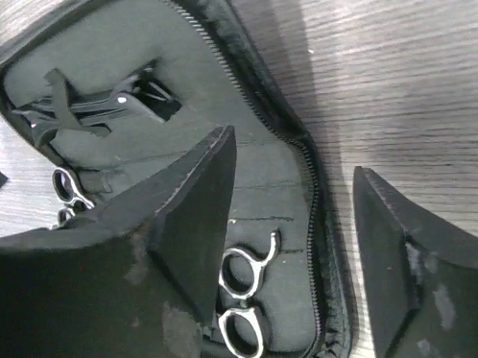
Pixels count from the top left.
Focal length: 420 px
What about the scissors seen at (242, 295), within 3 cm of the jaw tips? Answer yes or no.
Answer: No
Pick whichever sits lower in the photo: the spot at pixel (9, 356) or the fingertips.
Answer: The spot at pixel (9, 356)
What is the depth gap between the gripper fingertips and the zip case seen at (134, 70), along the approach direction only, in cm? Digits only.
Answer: 4.8
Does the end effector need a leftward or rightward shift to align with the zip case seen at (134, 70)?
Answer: left
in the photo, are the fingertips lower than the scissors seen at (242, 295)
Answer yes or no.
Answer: No
